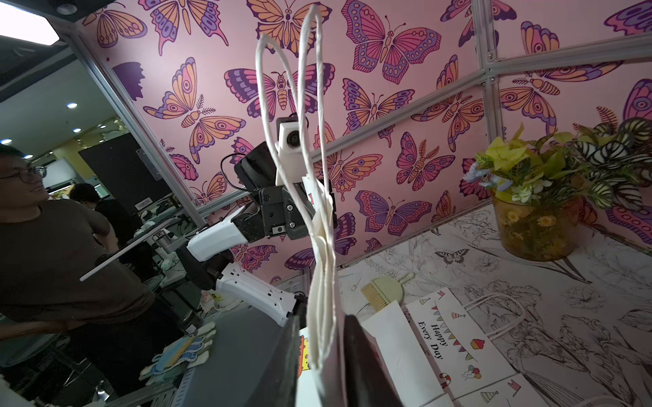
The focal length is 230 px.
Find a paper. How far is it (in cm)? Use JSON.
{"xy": [469, 365], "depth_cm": 45.3}
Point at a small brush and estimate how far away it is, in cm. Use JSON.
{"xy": [383, 291], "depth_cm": 67.9}
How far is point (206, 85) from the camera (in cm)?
66.3
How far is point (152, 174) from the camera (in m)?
0.825
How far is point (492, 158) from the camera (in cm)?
54.9
